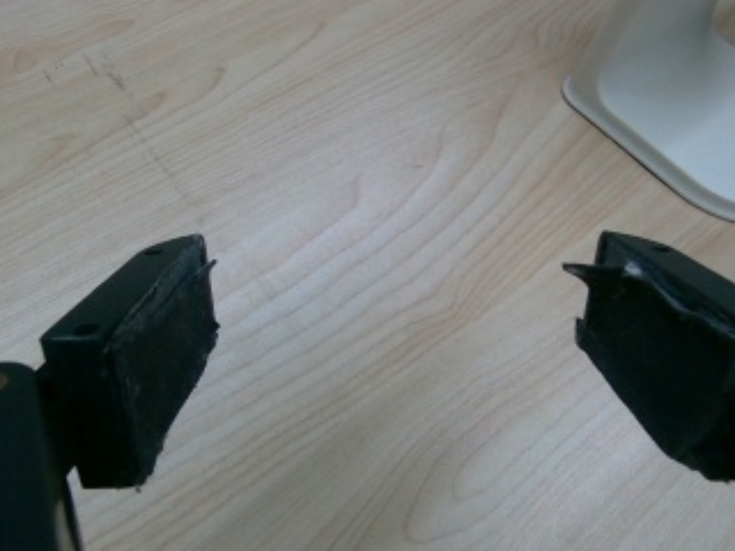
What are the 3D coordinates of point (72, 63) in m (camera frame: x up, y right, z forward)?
(0.107, -0.149, 0.250)

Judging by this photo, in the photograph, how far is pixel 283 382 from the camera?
187 mm

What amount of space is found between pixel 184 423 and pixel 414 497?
8.5 centimetres

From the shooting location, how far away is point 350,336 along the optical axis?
0.197m

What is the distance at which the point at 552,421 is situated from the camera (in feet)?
0.618

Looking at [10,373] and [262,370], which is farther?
[262,370]

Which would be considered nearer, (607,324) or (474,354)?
(607,324)

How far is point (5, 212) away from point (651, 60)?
31.6cm

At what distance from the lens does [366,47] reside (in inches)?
10.71

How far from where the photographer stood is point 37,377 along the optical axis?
0.071 meters

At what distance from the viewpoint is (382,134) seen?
0.804 ft

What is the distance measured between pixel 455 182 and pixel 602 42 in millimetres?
101

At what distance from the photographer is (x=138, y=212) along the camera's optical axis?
215 mm

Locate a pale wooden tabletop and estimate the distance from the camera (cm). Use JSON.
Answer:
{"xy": [341, 173], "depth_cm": 23.2}

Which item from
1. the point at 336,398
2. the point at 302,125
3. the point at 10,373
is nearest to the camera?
the point at 10,373

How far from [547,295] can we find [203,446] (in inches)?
5.87

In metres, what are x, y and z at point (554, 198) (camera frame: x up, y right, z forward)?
(0.036, 0.089, 0.236)

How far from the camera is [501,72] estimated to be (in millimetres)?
272
